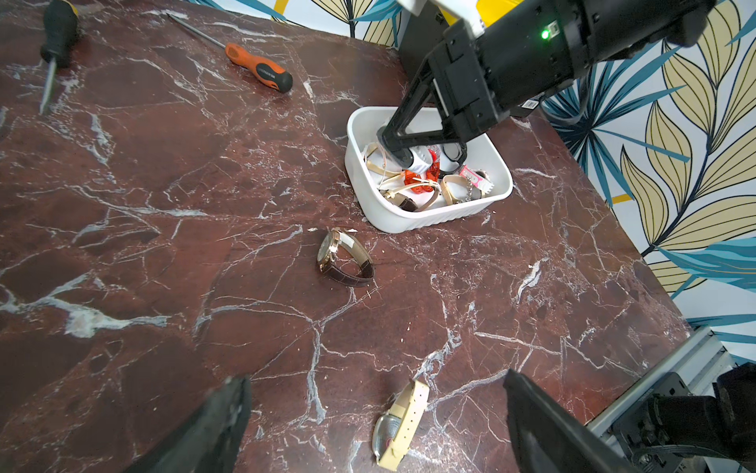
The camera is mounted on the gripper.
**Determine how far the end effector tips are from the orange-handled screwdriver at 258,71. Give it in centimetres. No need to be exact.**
42 centimetres

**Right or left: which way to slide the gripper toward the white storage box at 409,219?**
Right

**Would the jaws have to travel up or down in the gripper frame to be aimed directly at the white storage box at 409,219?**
Down

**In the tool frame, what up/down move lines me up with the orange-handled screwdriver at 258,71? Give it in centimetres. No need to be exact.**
Up 11 centimetres

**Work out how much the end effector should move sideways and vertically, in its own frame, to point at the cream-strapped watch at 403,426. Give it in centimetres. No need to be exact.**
Right 2 centimetres and down 15 centimetres

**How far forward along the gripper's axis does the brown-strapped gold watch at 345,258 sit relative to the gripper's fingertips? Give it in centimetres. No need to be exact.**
21 centimetres

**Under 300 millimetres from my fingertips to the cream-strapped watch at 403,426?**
Yes

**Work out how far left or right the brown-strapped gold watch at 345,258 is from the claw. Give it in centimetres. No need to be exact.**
Left 4 centimetres

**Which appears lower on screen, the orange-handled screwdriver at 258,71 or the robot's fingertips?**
The robot's fingertips

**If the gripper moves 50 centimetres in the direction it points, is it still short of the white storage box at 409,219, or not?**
No

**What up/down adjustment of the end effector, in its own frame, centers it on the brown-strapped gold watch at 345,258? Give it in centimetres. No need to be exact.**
Down 8 centimetres

